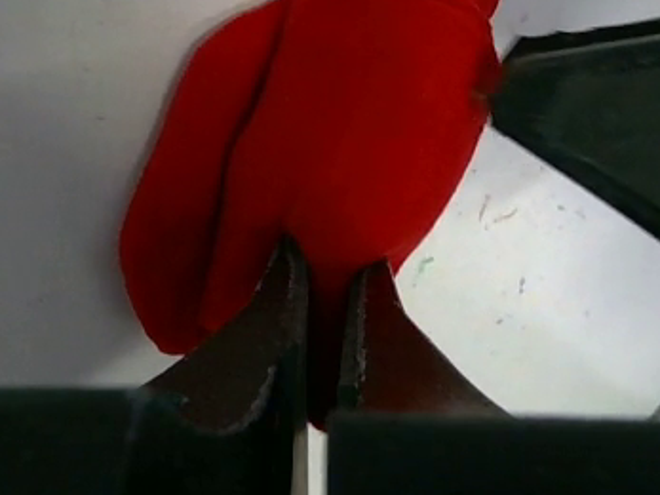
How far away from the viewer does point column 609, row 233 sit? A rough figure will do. Roughly 32 cm.
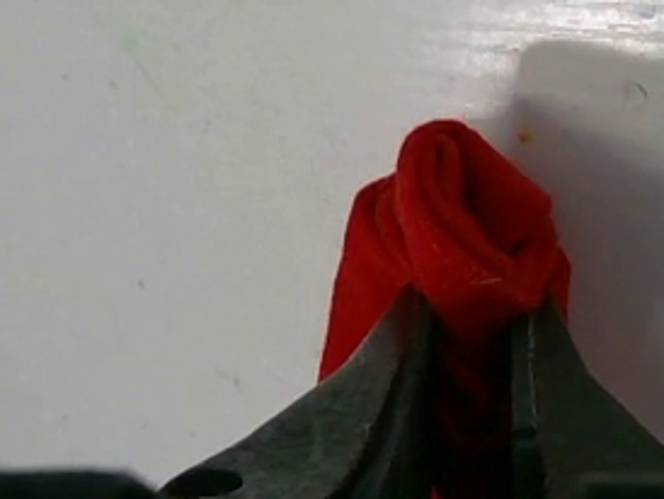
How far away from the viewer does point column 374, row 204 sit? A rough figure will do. Roughly 15 cm.
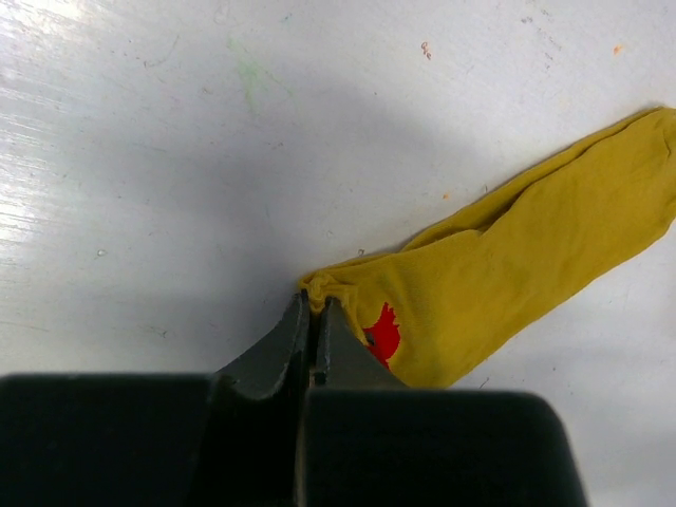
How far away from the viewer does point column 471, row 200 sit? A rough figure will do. Roughly 18 cm.
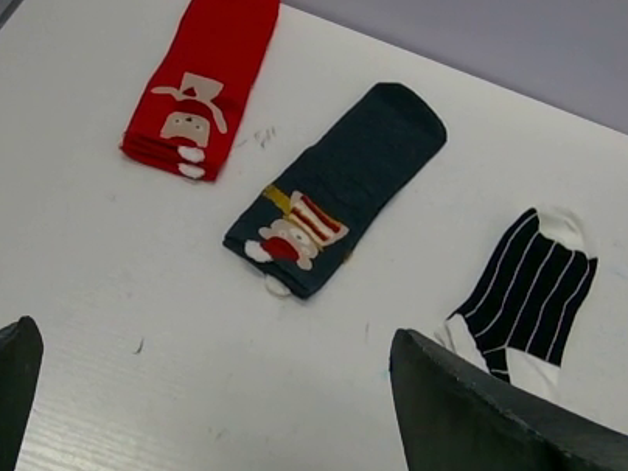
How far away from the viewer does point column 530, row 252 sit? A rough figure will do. Roughly 52 cm.
